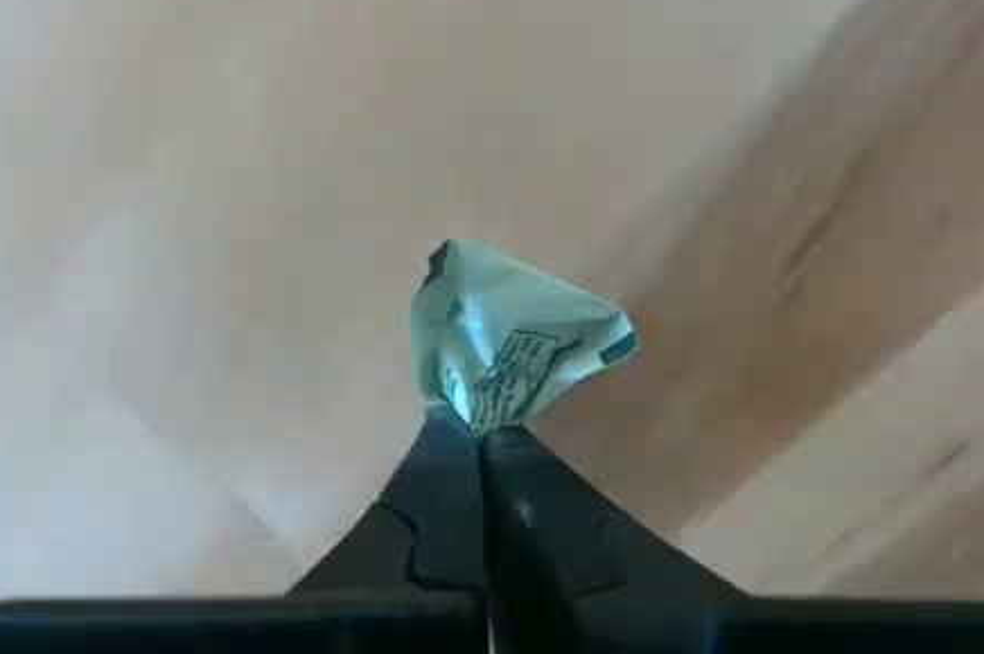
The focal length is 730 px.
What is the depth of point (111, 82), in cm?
11.1
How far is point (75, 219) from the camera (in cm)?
11.8
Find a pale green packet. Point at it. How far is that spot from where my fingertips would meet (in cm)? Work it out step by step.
Where the fingertips would meet: pixel (483, 454), depth ≈ 11.0 cm
Pale green packet: pixel (517, 332), depth ≈ 10.3 cm
Ahead = object depth - fingertip depth = 10.3 - 11.0 = -0.7 cm
Right of the fingertips ≈ 0.4 cm
Down from the fingertips ≈ -1.8 cm
Total distance = sqrt(ahead^2 + right^2 + down^2) = sqrt((-0.7)^2 + 0.4^2 + (-1.8)^2) = 2.0 cm
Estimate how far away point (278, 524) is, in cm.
13.0
